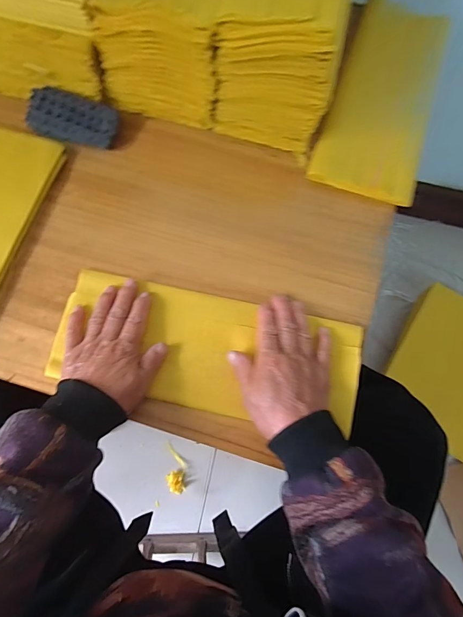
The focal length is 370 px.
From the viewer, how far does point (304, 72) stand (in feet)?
1.355

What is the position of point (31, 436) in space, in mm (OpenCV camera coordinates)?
(-158, 102, 276)

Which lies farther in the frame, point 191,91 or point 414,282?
point 414,282

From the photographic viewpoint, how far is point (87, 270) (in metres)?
0.420

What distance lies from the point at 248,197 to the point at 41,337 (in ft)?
0.958

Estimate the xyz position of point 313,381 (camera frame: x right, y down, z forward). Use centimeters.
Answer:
(8.0, 7.3, 36.0)

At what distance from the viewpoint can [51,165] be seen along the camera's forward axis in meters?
0.465

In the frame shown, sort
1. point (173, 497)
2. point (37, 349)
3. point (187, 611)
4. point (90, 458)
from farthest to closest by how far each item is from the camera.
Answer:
point (173, 497), point (37, 349), point (90, 458), point (187, 611)

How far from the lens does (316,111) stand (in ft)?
1.470

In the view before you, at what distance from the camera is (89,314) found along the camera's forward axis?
0.389m

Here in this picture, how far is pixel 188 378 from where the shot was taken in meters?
0.383

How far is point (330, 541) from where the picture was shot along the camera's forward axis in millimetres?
283

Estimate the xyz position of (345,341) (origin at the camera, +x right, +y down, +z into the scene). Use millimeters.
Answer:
(121, 38, 397)

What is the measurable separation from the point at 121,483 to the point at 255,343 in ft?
1.834

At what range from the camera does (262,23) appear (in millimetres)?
387

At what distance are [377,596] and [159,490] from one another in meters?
0.601

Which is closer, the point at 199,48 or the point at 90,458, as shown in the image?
the point at 90,458

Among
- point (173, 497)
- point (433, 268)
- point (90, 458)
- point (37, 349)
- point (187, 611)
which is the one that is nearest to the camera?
point (187, 611)

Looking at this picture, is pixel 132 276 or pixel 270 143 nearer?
pixel 132 276

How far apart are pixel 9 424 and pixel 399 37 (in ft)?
2.168

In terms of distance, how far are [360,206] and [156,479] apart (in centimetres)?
65.9

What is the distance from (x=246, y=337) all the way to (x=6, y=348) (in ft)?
0.852

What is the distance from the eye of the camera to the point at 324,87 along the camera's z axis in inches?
16.65
